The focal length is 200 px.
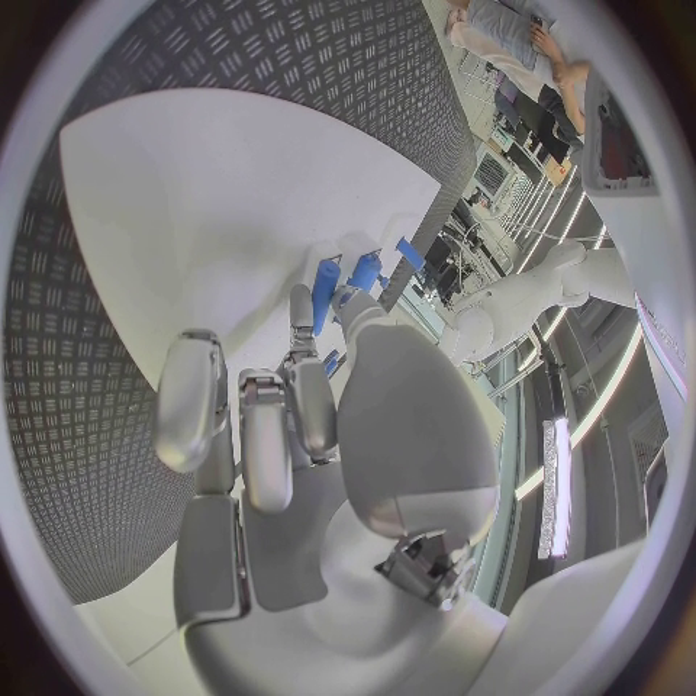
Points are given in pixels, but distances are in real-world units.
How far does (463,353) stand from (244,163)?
39.6 cm

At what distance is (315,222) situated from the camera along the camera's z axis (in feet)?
0.358

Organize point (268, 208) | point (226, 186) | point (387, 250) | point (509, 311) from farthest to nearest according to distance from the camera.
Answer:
1. point (509, 311)
2. point (387, 250)
3. point (268, 208)
4. point (226, 186)

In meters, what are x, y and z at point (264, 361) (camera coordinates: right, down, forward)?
(-0.068, 0.010, 0.164)

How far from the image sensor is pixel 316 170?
8.4 cm

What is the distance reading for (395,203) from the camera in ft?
0.566

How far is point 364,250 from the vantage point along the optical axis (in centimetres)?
15.1

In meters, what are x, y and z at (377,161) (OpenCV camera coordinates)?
(0.026, -0.105, 0.113)

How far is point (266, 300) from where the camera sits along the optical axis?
0.118 meters

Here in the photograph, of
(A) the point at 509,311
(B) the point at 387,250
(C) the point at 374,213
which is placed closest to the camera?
(C) the point at 374,213

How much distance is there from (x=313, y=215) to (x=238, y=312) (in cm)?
6.3

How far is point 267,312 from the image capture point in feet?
0.416

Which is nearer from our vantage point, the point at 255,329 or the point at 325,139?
the point at 325,139

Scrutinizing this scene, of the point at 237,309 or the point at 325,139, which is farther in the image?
the point at 237,309

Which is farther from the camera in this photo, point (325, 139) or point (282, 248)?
point (282, 248)

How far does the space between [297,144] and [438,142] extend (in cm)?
19.2

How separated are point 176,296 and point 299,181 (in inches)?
2.80

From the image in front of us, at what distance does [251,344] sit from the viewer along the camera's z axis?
134 millimetres

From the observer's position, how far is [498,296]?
12.39 inches

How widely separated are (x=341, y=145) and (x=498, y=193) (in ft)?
8.581

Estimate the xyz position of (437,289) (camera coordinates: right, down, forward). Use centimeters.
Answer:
(86.7, -42.1, 161.6)

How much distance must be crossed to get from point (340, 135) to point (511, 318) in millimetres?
402

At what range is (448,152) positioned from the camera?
0.194m
